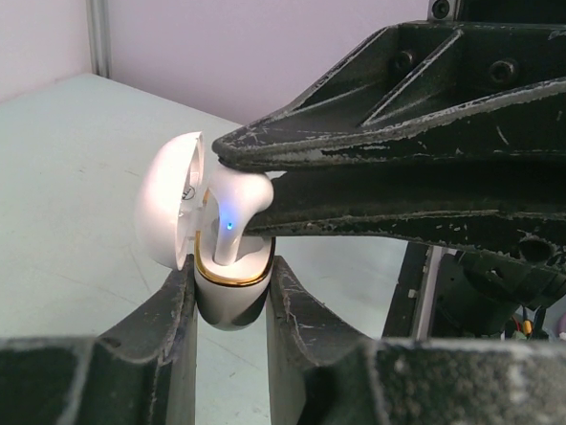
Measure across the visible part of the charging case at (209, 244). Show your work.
True size ≈ 5.4 cm
Endpoints: (152, 161), (258, 315)
Size in the image = sqrt((258 - 152)^2 + (315 - 161)^2) = 187 px
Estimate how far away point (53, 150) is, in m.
0.616
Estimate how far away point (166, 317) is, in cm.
9.0
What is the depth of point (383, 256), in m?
0.527
